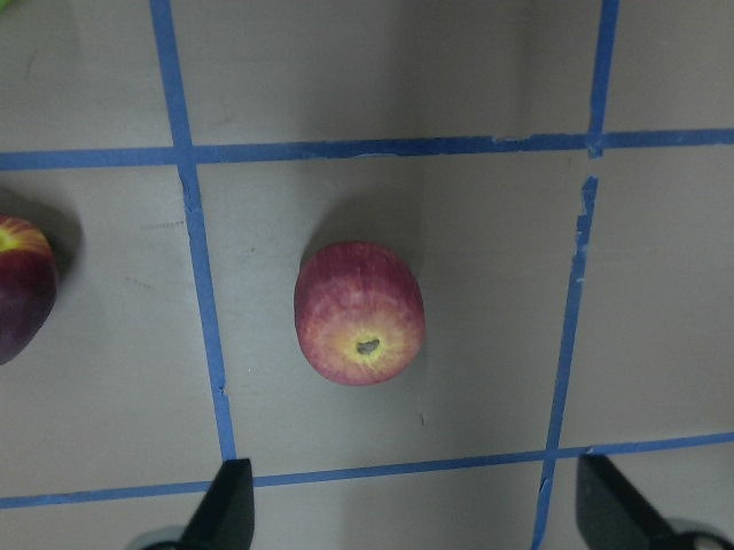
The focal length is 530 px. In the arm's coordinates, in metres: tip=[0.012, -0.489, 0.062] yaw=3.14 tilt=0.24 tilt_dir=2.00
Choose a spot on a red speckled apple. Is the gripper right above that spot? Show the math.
Red speckled apple: pixel (360, 323)
Where the gripper would land: (375, 328)
Offset right in the picture ≈ -0.007 m
Offset up in the picture ≈ 0.003 m
Picture right, in the arm's axes = (cos(yaw), sin(yaw)) = (cos(3.14), sin(3.14)) = (-1.000, 0.002)
Picture up, in the arm's axes = (-sin(yaw), cos(yaw)) = (-0.002, -1.000)
Move = offset right * picture right + offset up * picture up = -0.007 * (-1.000, 0.002) + 0.003 * (-0.002, -1.000) = (0.007, -0.003) m
Target = tip + move = (0.012, -0.489) + (0.007, -0.003) = (0.019, -0.492) m
Length of the move = sqrt(0.007^2 + (-0.003)^2) = 0.008 m
Lined up (within 0.02 m)? 0.008 < 0.02, so yes
